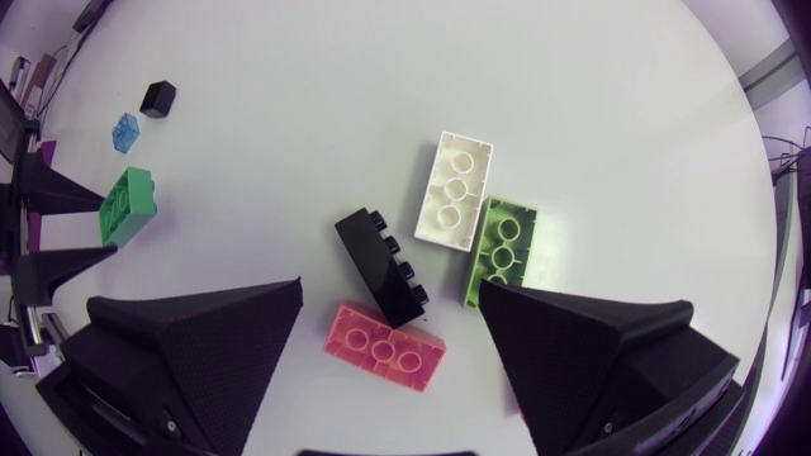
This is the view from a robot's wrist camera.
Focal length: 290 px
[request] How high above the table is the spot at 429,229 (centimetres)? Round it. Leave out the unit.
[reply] 2
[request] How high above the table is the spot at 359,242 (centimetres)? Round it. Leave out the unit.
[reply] 3
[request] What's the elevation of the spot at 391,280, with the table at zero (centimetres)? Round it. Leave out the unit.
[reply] 3
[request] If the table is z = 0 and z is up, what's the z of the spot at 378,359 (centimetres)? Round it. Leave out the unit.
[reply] 2
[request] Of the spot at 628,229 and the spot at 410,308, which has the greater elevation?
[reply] spot at 410,308
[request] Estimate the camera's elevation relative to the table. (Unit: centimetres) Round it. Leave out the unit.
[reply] 18
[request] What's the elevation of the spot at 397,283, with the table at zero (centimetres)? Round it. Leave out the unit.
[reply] 3
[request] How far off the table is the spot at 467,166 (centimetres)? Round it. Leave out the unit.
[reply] 2
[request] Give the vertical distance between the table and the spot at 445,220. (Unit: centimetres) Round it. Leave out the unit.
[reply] 2
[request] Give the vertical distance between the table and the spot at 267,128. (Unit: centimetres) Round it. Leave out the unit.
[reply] 0
